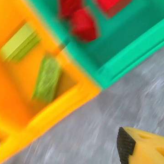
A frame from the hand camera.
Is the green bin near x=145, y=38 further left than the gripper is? No.
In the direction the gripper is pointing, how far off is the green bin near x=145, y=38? 11.0 cm.
